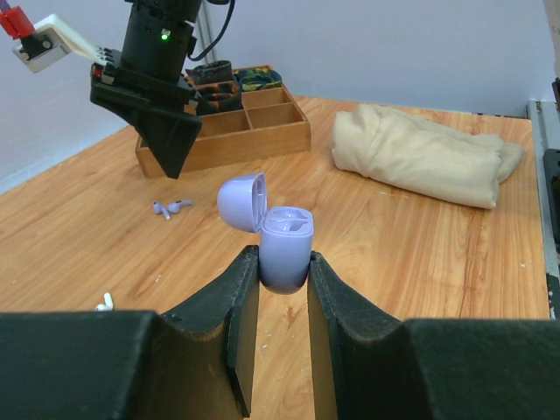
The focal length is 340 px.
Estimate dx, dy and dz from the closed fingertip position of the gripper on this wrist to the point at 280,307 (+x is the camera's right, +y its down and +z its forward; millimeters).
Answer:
(-4, 69, 167)

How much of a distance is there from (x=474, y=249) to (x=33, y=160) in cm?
67.8

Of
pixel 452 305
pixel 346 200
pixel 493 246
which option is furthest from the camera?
pixel 346 200

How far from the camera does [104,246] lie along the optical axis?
1.324 feet

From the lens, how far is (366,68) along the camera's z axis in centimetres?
73.7

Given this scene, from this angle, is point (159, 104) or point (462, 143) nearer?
point (159, 104)

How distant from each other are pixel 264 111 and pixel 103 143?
0.31 metres

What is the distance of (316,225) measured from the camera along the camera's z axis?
15.92 inches

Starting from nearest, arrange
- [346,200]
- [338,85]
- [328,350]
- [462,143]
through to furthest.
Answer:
1. [328,350]
2. [346,200]
3. [462,143]
4. [338,85]

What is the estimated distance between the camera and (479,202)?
0.39 meters

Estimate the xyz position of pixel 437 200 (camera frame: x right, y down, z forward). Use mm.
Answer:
(188, -15, 422)

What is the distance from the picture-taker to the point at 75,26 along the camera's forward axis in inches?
23.13

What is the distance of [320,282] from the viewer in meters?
0.10

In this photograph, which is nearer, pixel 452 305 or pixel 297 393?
pixel 297 393

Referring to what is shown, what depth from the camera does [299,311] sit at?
1.022ft

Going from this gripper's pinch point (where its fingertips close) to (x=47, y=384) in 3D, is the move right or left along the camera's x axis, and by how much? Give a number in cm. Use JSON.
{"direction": "left", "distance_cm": 2.0}

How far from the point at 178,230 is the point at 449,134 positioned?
40.4cm

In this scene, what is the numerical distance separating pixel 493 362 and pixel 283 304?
0.975 feet

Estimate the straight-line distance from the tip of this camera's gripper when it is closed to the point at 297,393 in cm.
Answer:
15.8

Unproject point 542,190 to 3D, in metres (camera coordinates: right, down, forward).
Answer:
(0.322, -0.029, 0.422)

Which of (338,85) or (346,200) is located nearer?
(346,200)

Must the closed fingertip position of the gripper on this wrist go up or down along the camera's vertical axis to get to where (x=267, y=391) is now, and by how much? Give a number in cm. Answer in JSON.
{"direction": "down", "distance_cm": 11.7}

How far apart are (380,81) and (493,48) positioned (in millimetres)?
214

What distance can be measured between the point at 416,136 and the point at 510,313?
266 mm

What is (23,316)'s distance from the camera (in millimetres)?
34

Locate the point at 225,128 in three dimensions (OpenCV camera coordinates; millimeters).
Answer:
(-103, -146, 586)

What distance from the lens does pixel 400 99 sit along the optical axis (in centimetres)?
74.3
